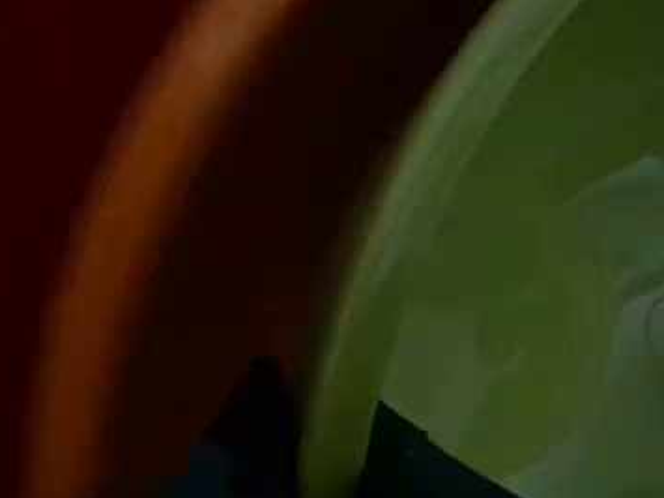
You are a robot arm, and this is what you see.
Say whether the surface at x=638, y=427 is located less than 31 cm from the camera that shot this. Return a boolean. True
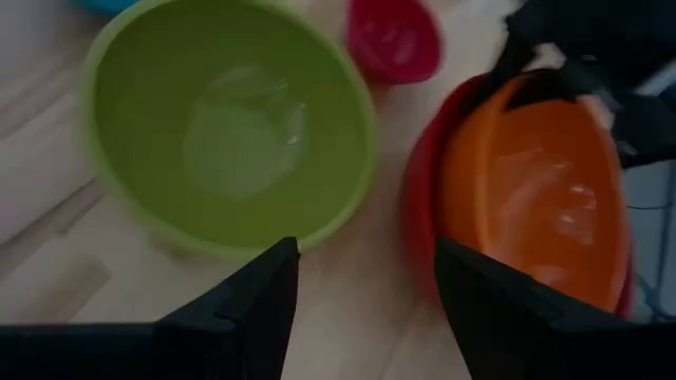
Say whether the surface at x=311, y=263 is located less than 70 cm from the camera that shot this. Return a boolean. True
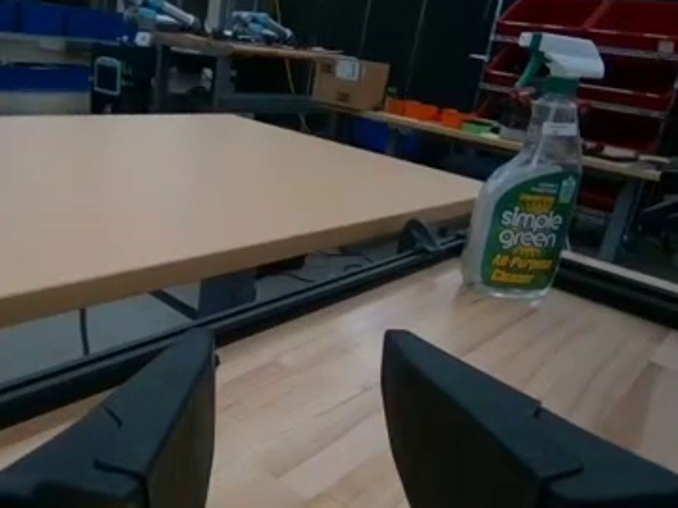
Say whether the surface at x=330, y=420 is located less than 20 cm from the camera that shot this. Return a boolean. False
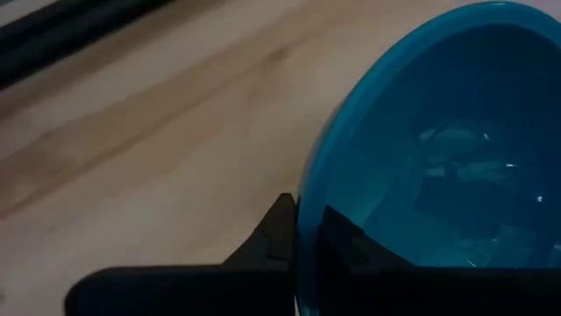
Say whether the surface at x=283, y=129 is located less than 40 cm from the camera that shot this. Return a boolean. True
